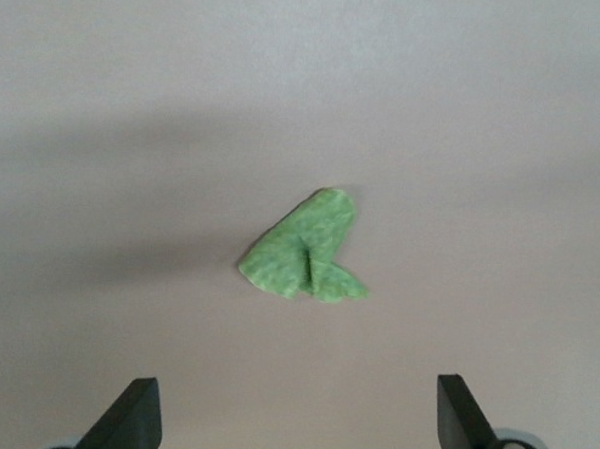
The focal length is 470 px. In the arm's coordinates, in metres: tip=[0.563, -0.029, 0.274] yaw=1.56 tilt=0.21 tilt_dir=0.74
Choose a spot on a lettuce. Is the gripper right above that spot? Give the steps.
Lettuce: at (325, 240)
Spot straight below the gripper: (272, 199)
Offset right in the image ~ 0.044 m
Offset up in the image ~ -0.036 m
Image right, in the arm's axes = (cos(yaw), sin(yaw)) = (cos(1.56), sin(1.56)) = (0.011, 1.000)
Image up, in the arm's axes = (-sin(yaw), cos(yaw)) = (-1.000, 0.011)
Move = offset right * image right + offset up * image up = 0.044 * (0.011, 1.000) + (-0.036) * (-1.000, 0.011) = (0.036, 0.044) m
New position = tip + move = (0.563, -0.029) + (0.036, 0.044) = (0.599, 0.015) m
Distance to move = sqrt(0.036**2 + 0.044**2) = 0.057 m
Lined up (within 0.02 m)? 0.057 >= 0.02, so no
